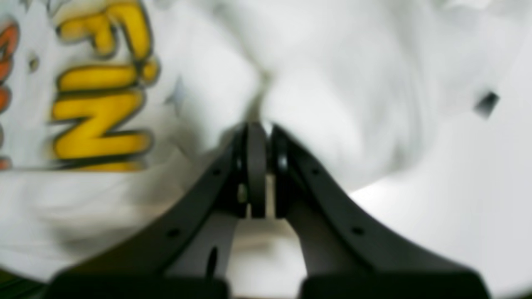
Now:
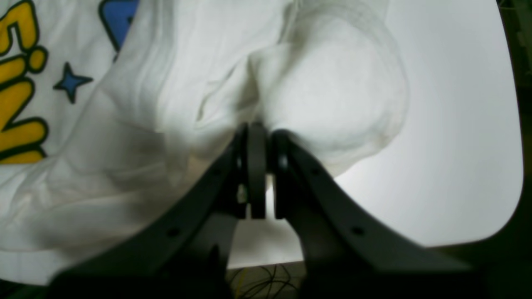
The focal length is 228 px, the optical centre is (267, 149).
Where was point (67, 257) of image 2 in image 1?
hidden
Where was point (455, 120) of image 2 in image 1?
out of view
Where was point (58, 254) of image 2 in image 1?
hidden
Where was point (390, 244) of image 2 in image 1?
on the gripper
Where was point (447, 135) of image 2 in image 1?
out of view
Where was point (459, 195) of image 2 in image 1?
out of view
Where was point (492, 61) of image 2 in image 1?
out of view
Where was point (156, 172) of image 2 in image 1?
hidden
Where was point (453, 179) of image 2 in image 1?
out of view
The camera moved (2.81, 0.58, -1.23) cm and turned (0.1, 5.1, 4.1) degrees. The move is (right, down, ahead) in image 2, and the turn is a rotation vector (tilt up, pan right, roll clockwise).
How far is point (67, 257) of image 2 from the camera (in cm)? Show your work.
In image 1: hidden, so can't triangulate
Estimated depth ≈ 13.6 cm
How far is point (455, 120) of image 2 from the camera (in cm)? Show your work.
In image 1: out of view, so can't triangulate
Estimated depth ≈ 16.8 cm
